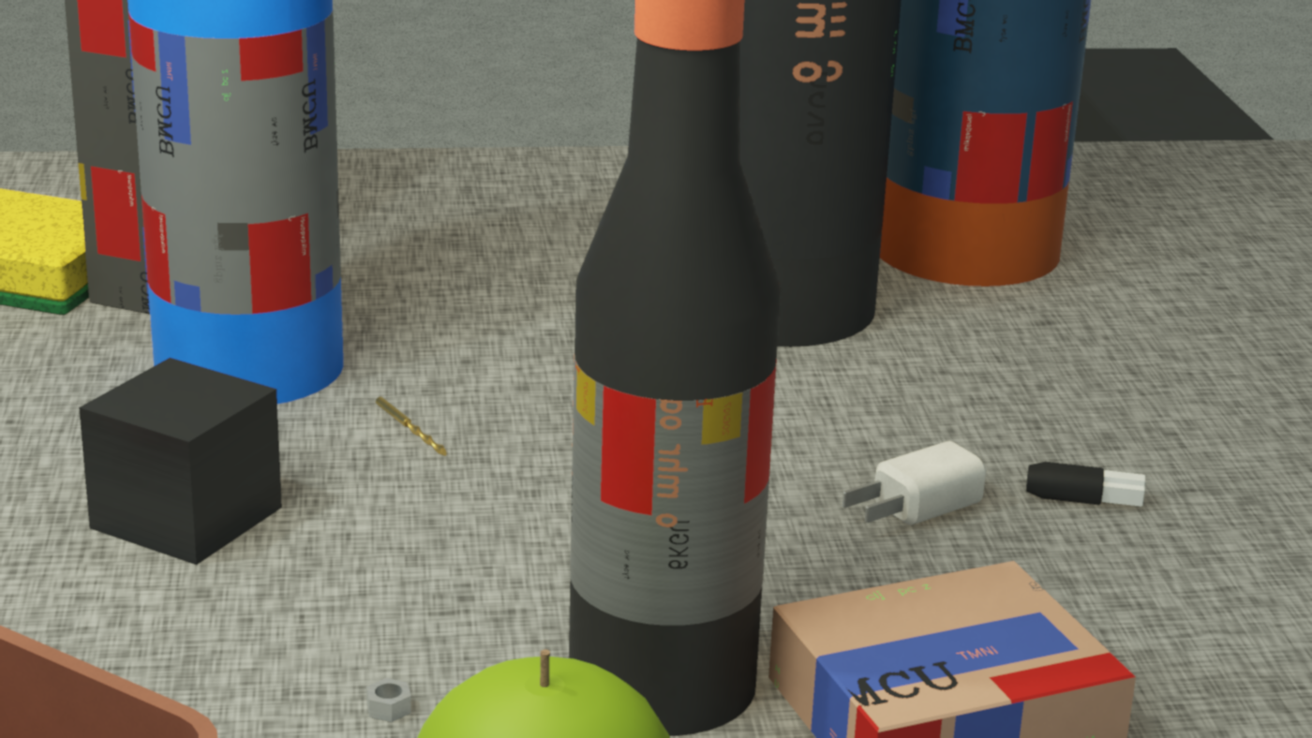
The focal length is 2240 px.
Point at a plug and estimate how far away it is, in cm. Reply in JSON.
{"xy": [1084, 484], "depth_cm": 82.4}
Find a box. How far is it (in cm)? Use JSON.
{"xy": [947, 662], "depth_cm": 67.9}
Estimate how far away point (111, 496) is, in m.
0.78
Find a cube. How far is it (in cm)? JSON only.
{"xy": [181, 459], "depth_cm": 75.4}
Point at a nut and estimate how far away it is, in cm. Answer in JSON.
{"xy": [388, 700], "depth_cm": 68.9}
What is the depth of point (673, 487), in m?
0.65
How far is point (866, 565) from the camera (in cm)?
78.5
